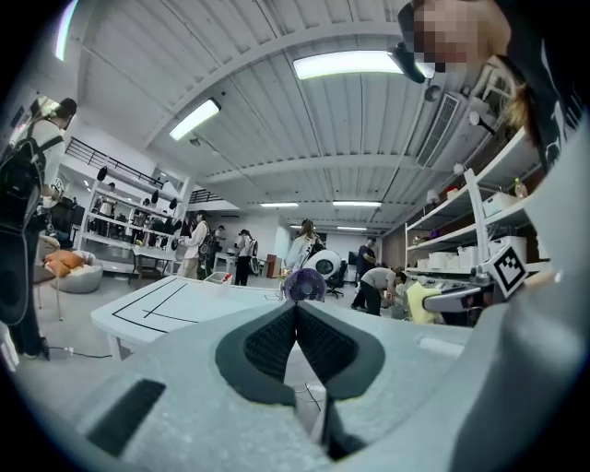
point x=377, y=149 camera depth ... 201 centimeters.
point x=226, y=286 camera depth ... 58 centimeters.
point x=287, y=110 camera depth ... 158 centimeters.
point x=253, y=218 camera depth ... 544 centimeters.
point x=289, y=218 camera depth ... 567 centimeters.
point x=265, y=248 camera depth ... 502 centimeters.
